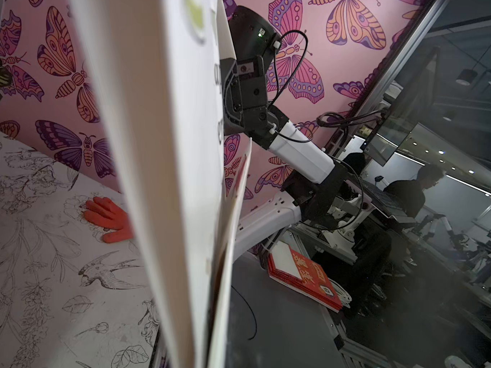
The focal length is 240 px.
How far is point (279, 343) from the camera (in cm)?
58.0
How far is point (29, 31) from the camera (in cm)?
66.4
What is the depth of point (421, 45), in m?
0.614
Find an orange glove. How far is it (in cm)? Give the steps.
Location: (103, 214)
Opposite edges: (92, 199), (124, 239)
Size in the image = √((124 − 92)² + (239 − 199)²) = 51 px
True size ≈ 13.7 cm
Depth = focal length × true size ÷ size in the image = 240 × 13.7 ÷ 51 = 64.5 cm
